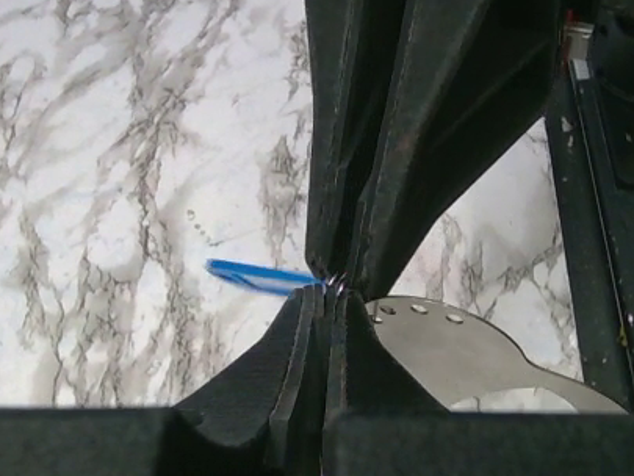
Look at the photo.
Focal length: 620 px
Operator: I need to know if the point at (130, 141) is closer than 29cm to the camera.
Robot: No.
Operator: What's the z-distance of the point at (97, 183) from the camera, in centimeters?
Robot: 52.1cm or so.
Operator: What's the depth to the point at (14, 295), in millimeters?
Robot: That's 477mm.
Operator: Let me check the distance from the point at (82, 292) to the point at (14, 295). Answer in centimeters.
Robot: Roughly 5.6cm in a straight line.
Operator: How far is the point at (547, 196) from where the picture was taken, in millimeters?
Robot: Its depth is about 425mm.
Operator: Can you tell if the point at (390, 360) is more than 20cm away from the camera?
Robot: No.
